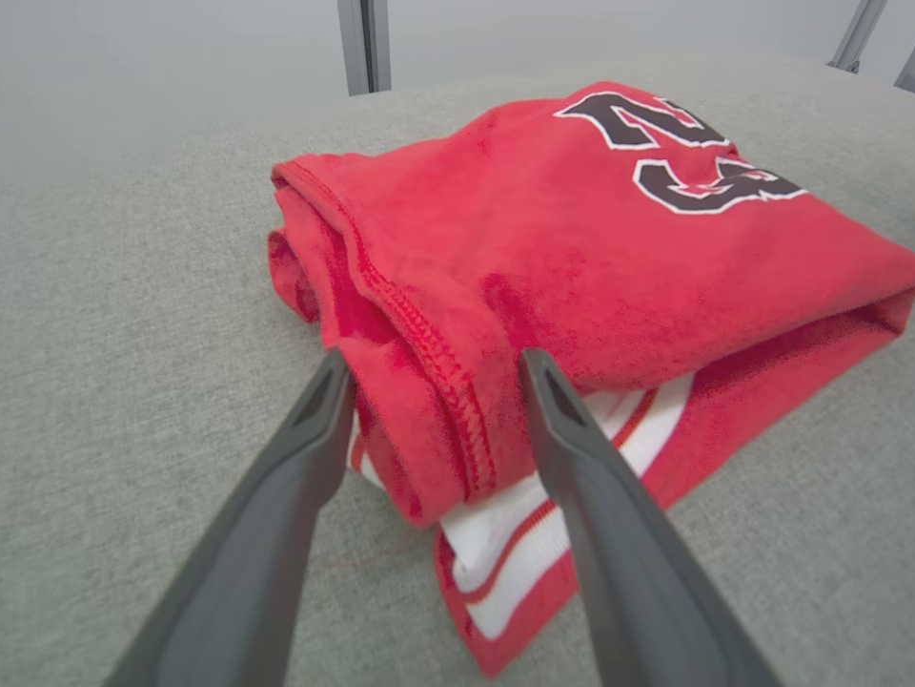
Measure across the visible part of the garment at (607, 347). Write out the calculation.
True size ≈ 15.8 cm
Endpoints: (434, 140), (711, 471)
Size in the image = √((711 - 434)² + (471 - 140)²) = 432 px
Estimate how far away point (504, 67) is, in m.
0.701
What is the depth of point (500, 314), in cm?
11.9
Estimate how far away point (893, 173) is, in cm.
28.5
